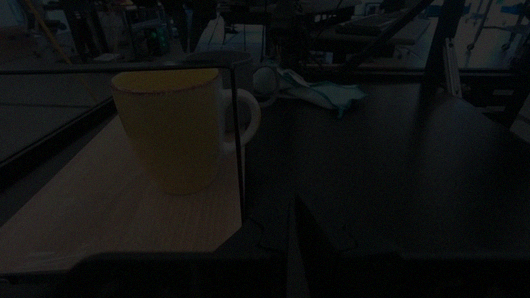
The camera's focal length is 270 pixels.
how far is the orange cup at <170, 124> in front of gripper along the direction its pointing 0.096 metres
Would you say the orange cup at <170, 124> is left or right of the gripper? Left
